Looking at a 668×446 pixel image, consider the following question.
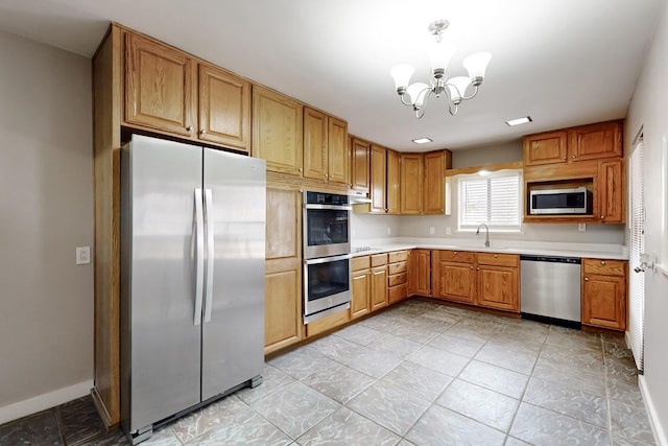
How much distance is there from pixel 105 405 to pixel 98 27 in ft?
7.82

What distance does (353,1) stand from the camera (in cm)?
170

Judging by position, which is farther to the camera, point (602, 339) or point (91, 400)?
point (602, 339)

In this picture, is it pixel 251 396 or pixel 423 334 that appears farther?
pixel 423 334

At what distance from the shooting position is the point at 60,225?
2.18m

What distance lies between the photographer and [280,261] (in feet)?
9.41

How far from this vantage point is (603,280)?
11.4ft

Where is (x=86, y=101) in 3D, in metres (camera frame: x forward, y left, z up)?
(2.28, 1.81, 0.88)

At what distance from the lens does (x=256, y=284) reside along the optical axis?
7.79 ft

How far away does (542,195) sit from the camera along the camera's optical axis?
4027mm

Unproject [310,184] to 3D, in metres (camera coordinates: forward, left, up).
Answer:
(3.19, 0.24, 0.39)

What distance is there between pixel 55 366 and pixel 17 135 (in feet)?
5.15

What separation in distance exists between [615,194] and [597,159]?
45 cm

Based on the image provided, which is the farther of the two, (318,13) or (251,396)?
(251,396)

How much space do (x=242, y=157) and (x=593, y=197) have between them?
4.06 m

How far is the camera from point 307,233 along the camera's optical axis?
3.09 metres

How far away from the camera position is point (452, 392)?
2.32 m

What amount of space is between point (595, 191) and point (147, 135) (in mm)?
4657

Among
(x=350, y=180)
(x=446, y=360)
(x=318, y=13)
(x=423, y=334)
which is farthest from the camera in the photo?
(x=350, y=180)

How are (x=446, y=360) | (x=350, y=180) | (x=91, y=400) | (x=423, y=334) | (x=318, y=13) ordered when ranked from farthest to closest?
(x=350, y=180), (x=423, y=334), (x=446, y=360), (x=91, y=400), (x=318, y=13)

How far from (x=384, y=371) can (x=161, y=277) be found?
190cm

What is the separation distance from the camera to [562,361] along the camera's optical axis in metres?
2.80

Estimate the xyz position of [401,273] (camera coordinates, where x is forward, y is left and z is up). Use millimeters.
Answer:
(4645, -1001, -745)
